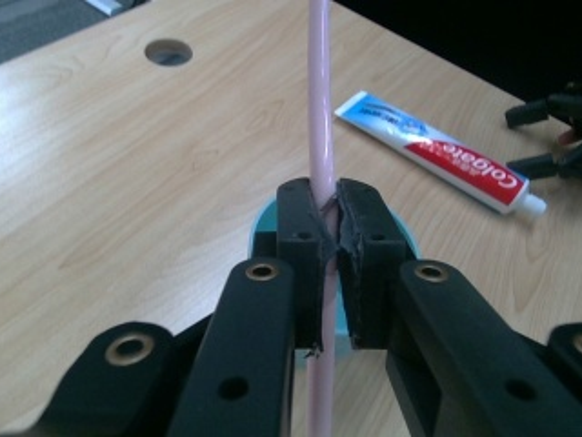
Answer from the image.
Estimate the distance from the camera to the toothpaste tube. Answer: 0.355 metres
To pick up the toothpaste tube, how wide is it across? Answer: 0.035 metres
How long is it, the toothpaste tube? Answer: 0.209 metres
